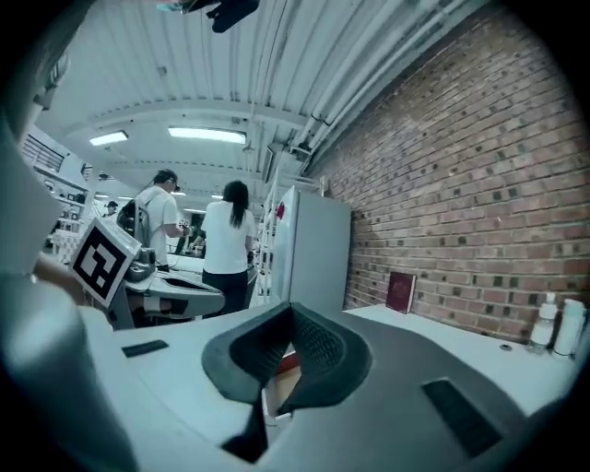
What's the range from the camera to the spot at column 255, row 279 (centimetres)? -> 128.2 cm
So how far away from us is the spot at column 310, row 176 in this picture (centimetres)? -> 248.5 cm
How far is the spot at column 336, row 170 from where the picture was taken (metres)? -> 1.619 m
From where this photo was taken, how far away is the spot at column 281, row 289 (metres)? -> 1.002 m
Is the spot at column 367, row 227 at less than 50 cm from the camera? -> no
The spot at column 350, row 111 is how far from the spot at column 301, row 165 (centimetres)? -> 133.9 cm
